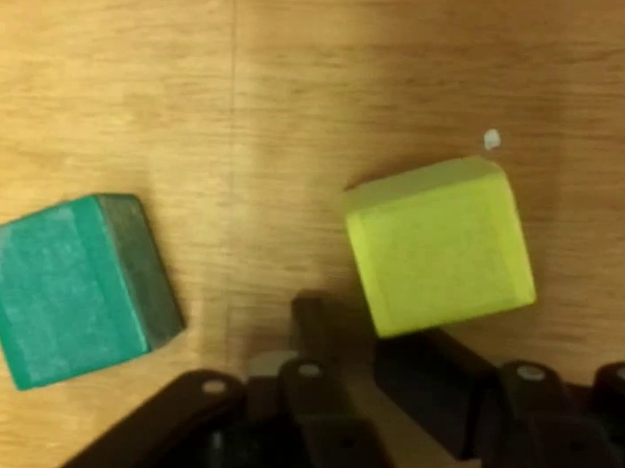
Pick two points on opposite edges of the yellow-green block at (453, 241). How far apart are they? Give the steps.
Actual span ≈ 3.4 cm
Edge pixels: (356, 266), (521, 225)
Span in the image = √((521 - 356)² + (266 - 225)²) = 170 px
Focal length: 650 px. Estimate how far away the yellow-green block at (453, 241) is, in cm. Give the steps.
Depth = focal length × actual span / span in the image = 650 × 3.4 / 170 = 13.0 cm
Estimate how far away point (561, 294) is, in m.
0.161
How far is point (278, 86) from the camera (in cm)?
16.6
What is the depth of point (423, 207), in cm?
13.5
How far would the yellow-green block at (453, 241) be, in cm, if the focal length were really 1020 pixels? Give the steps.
Depth = focal length × actual span / span in the image = 1020 × 3.4 / 170 = 20.4 cm
